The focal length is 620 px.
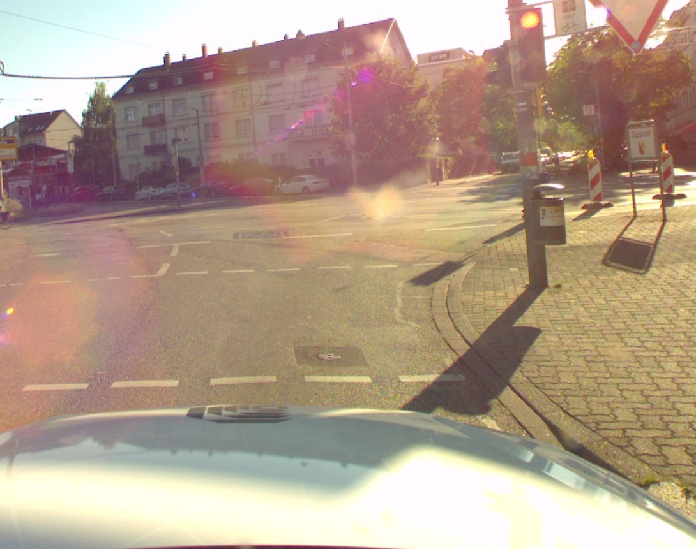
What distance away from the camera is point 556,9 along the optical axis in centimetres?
702

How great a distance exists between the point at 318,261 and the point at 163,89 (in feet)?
230

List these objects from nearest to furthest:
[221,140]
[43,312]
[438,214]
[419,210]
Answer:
1. [43,312]
2. [438,214]
3. [419,210]
4. [221,140]

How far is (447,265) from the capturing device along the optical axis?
9613 millimetres

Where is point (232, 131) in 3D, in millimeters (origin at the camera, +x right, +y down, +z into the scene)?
(-13874, -16512, 70351)

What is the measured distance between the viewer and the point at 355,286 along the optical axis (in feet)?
26.5

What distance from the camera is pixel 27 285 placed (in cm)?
860

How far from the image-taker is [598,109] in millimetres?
39010

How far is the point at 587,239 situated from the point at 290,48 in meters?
66.3

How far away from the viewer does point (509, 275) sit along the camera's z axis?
8.56m

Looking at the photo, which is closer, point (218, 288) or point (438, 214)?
point (218, 288)

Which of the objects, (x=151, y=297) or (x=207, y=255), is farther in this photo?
(x=207, y=255)

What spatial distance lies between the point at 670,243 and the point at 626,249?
0.65 metres

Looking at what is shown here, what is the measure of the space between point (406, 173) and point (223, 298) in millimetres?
38019

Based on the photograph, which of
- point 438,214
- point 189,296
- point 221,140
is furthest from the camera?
point 221,140

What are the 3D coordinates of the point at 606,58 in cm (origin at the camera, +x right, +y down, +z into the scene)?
(1615, -1388, 4210)

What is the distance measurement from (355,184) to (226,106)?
104 ft

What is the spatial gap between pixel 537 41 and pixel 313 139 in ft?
202

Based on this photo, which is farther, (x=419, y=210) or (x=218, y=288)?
(x=419, y=210)

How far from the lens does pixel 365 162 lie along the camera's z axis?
149 feet

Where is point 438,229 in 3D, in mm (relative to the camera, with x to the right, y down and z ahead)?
(1808, -1002, 13930)

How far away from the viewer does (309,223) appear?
52.7 feet

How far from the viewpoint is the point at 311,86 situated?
6636 cm
